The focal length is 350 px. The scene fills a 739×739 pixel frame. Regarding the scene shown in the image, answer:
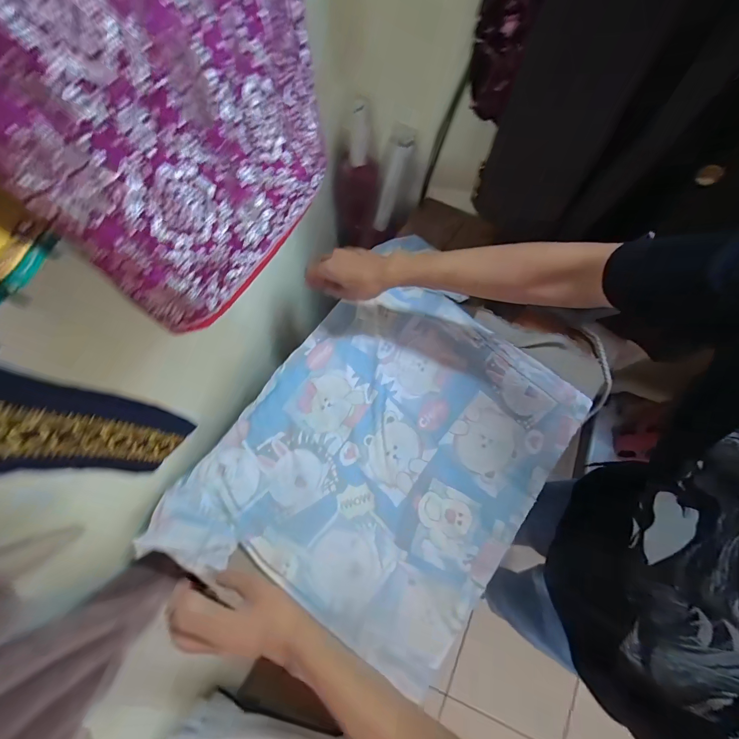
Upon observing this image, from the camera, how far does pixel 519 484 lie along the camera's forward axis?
22.31 inches

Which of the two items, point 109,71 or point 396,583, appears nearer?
point 109,71

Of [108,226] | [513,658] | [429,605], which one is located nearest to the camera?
[108,226]

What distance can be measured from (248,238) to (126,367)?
0.47 metres

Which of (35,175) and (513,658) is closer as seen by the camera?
(35,175)

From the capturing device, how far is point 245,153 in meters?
0.24

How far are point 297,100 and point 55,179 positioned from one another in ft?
0.60

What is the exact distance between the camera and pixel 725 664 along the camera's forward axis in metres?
0.20

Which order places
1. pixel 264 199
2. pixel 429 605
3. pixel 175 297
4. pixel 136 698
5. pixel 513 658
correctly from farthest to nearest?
1. pixel 513 658
2. pixel 136 698
3. pixel 429 605
4. pixel 264 199
5. pixel 175 297

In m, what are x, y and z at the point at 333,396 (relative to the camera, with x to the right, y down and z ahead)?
(-0.062, 0.047, 0.602)

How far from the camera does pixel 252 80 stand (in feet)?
0.71

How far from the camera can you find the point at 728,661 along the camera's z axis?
205 mm

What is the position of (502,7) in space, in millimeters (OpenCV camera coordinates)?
(121, -331, 317)

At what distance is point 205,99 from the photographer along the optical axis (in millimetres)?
189

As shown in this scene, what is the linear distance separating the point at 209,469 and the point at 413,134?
0.65m

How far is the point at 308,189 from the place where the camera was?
0.31 m

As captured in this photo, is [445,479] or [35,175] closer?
[35,175]

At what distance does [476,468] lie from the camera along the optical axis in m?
0.57

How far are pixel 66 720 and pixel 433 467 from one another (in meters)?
0.62

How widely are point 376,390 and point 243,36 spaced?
47.4 cm

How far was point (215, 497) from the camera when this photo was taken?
548 mm

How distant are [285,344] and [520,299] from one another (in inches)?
18.93

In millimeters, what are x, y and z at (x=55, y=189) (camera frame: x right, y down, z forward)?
(-131, -75, 145)
